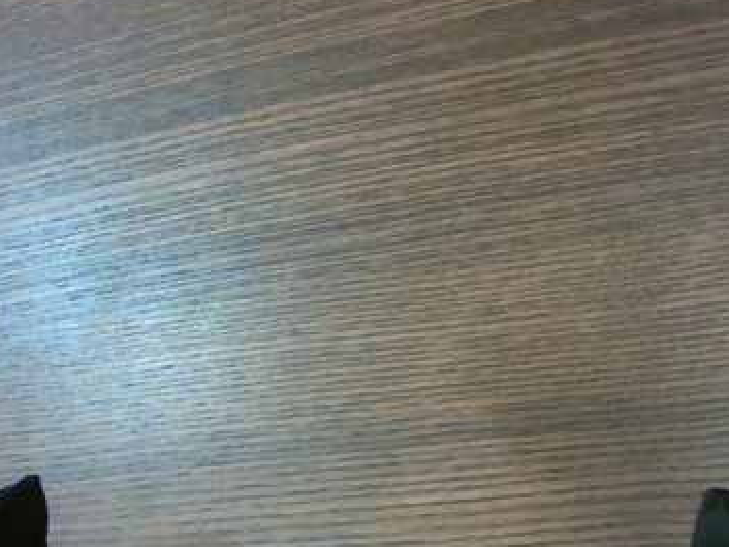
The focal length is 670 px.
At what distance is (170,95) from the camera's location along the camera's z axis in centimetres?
20.1

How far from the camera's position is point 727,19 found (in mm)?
167

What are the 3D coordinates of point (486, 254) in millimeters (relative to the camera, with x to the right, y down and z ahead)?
(33, -5, 179)

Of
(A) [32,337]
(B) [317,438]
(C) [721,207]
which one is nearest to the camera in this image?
(C) [721,207]

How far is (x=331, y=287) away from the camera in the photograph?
0.618 feet

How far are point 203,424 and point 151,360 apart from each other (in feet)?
0.081

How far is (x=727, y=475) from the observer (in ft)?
0.539

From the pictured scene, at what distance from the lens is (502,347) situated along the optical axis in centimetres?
17.7

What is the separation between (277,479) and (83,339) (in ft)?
0.243

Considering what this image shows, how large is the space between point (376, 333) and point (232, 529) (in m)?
0.071

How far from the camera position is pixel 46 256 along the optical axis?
21.0cm

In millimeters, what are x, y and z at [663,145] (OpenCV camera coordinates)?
(76, -33, 170)

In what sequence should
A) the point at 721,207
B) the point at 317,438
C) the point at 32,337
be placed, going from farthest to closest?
the point at 32,337, the point at 317,438, the point at 721,207

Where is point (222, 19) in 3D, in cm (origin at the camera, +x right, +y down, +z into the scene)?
(-4.2, -7.5, 19.8)

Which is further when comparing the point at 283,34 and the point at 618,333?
the point at 283,34

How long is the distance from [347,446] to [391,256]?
5.4 cm

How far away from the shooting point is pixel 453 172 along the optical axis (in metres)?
0.182

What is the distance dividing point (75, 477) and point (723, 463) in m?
0.183

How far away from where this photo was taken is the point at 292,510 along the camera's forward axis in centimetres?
18.9

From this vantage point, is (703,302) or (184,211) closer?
(703,302)

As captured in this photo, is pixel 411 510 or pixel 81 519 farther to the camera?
pixel 81 519

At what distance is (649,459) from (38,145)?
200 mm

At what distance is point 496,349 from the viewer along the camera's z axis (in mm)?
178
